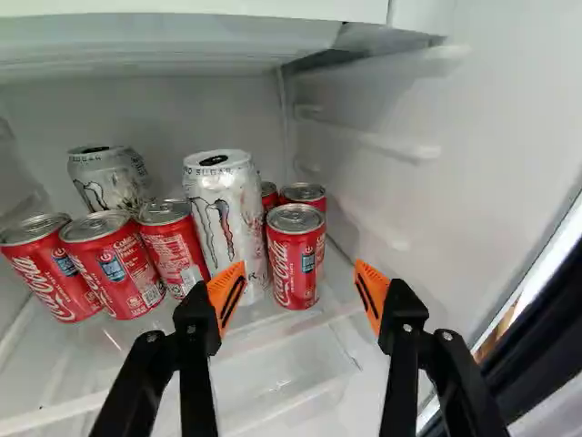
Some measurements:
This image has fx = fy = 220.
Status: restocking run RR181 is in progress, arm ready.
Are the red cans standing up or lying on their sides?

Standing upright

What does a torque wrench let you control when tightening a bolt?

The tightening torque

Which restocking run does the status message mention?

The status message mentions restocking run RR181.

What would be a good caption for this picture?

A gripper with orange tips reaches toward drink cans on a fridge shelf.

What's the distance from my viewpoint to the tall silver can seen at (224,213), in centimeters?

18.0 centimetres.

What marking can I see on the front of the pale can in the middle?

A claw-mark logo

How far are the tall silver can seen at (224,213) and the spot at (533,154) from each other, in centimeters?

19.9 centimetres.

